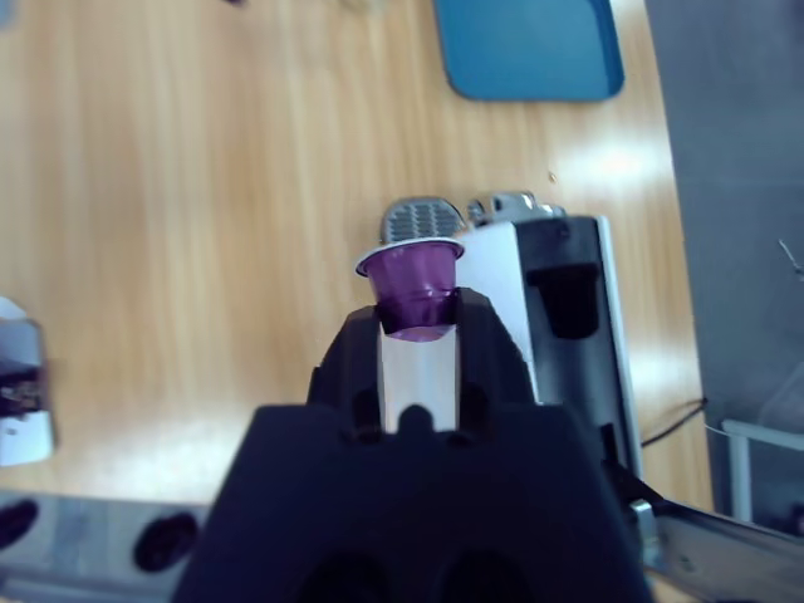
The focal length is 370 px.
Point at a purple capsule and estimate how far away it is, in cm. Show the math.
Location: (415, 287)
Opposite edges: (410, 240), (410, 339)
Apparent span = 339 − 240 = 99 px
Real span ≈ 3.1 cm
Depth = focal length × real span ÷ apparent span = 370 × 3.1 ÷ 99 = 11.6 cm
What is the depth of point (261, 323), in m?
0.340
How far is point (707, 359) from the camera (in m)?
1.532
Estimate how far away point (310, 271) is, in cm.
35.3
